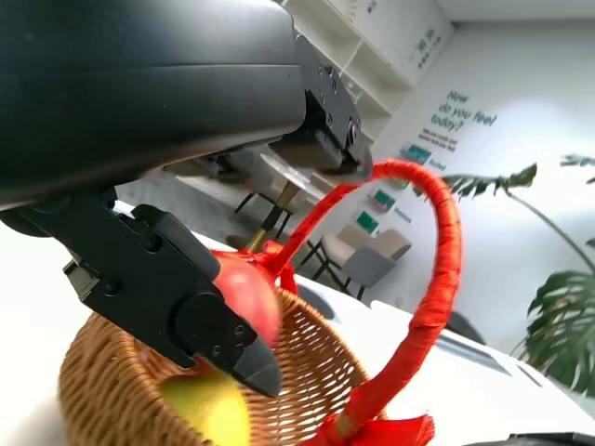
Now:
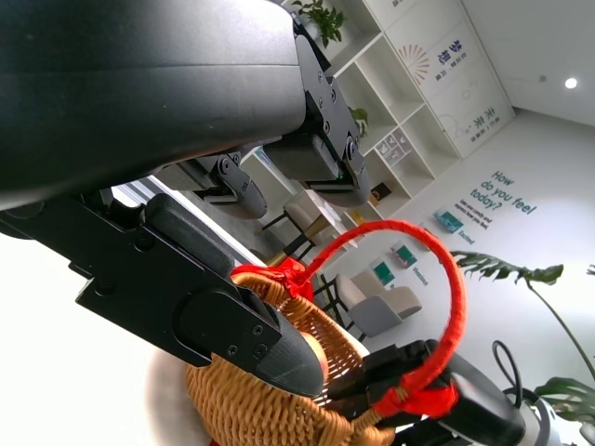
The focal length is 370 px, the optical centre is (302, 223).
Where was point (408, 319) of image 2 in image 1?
[401, 259]
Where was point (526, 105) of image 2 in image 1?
[464, 15]
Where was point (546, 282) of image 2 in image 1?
[523, 185]
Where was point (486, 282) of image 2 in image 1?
[466, 201]
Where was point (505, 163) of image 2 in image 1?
[456, 82]
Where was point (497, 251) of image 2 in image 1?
[470, 169]
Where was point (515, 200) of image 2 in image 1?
[475, 115]
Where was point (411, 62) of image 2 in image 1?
[339, 1]
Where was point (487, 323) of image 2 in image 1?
[479, 239]
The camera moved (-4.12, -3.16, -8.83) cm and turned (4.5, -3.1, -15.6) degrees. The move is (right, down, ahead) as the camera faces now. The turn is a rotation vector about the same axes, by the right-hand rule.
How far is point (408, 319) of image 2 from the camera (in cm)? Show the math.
In image 1: (401, 259)
Lens distortion: small
Without the rotation = (401, 259) rotated by (-4.5, 3.1, 15.6) degrees = (406, 318)
Parallax in x = 406 - 408 = -2 px, too small to triangulate
Depth ≈ 330.9 cm
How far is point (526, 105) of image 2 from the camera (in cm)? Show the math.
In image 1: (464, 15)
Lens distortion: small
Without the rotation = (464, 15) rotated by (-4.5, 3.1, 15.6) degrees = (528, 99)
Parallax in y = 99 - 105 = -6 px, too small to triangulate
Depth ≈ 367.8 cm
